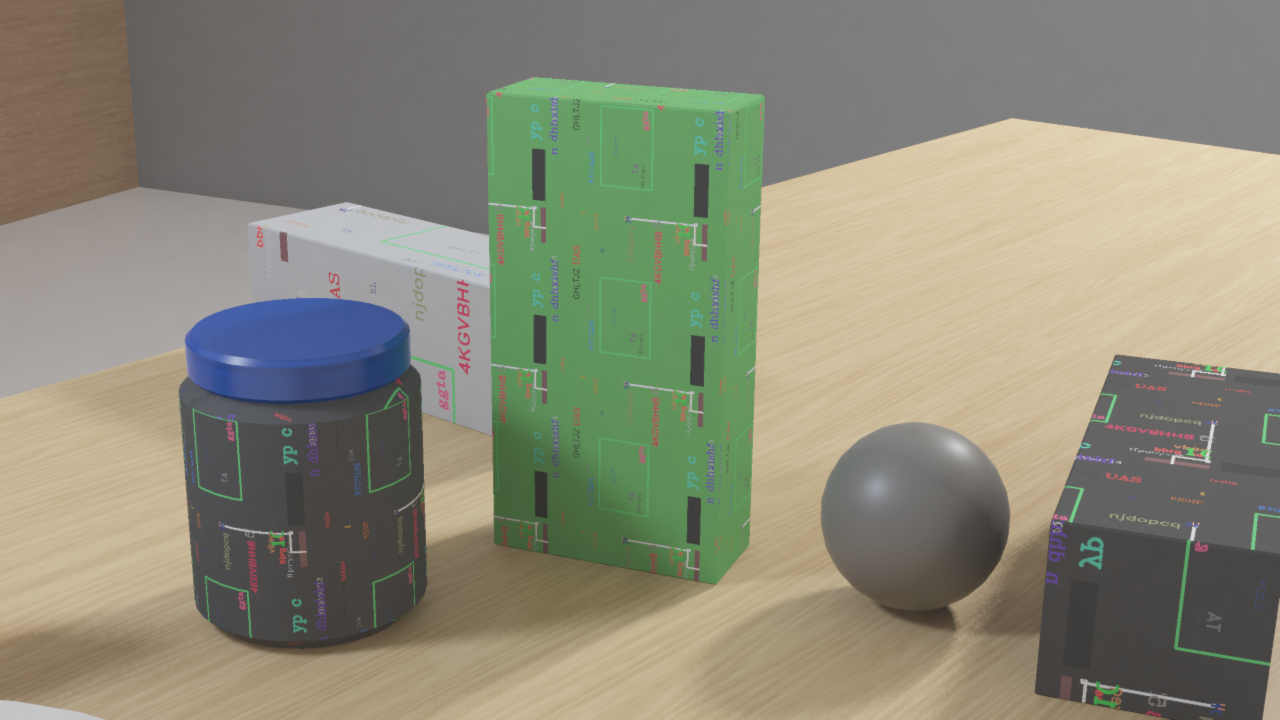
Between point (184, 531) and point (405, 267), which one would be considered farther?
point (405, 267)

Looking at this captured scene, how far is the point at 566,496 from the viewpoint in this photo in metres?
0.646

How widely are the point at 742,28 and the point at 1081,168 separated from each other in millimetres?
2785

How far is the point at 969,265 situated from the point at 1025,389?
0.767 feet

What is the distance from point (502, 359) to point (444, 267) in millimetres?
155

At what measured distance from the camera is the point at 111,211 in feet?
15.511

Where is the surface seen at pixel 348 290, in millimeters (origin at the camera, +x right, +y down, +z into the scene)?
(-139, -33, 818)

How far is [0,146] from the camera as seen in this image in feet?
14.833

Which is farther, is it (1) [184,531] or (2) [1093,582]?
(1) [184,531]

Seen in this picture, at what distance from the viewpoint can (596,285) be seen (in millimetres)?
615

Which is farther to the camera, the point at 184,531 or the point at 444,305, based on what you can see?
the point at 444,305

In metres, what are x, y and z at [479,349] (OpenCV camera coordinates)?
(-0.072, -0.005, 0.767)

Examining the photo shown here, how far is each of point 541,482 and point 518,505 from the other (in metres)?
0.015

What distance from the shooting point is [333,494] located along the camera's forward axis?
56.2 cm

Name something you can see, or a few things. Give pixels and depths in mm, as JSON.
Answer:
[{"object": "ball", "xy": [915, 516], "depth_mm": 579}, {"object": "jar", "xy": [304, 471], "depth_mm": 557}]

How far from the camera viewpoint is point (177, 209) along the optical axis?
4759mm

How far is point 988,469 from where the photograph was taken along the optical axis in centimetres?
59.6

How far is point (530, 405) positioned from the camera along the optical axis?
0.640 metres
